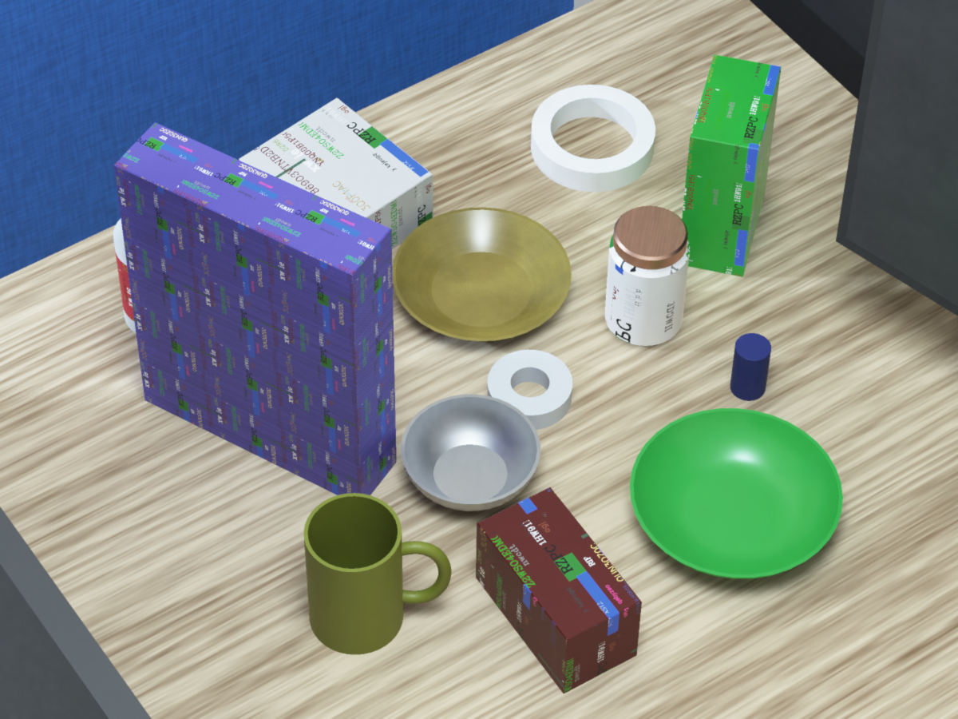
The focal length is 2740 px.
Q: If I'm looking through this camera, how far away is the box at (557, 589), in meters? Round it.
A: 2.0 m
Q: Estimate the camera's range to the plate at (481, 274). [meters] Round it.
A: 2.3 m
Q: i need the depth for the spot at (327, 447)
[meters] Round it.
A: 2.1 m
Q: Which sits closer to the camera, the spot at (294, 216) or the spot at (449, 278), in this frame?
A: the spot at (294, 216)
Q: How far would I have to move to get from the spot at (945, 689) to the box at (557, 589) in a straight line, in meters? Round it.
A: 0.3 m
